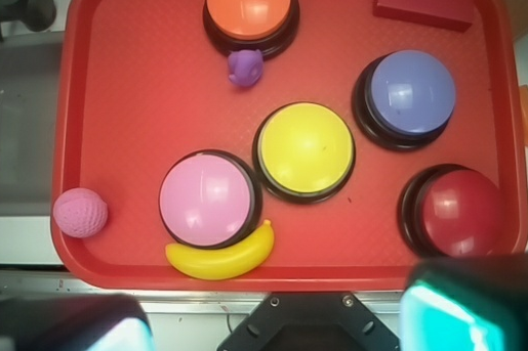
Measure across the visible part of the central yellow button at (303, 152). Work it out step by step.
Physical span ≈ 7.8 cm
Opposite edges: (303, 102), (303, 203)
Span in the image = 203 - 102 = 101 px
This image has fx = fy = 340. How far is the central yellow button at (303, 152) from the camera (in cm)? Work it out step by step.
Distance from the camera = focal length * physical span / span in the image = 340 * 7.8 / 101 = 26.3 cm
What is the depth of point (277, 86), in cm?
29.8
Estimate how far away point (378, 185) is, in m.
0.291
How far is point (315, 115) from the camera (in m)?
0.259
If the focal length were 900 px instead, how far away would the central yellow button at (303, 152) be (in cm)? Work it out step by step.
Distance from the camera = focal length * physical span / span in the image = 900 * 7.8 / 101 = 69.5 cm
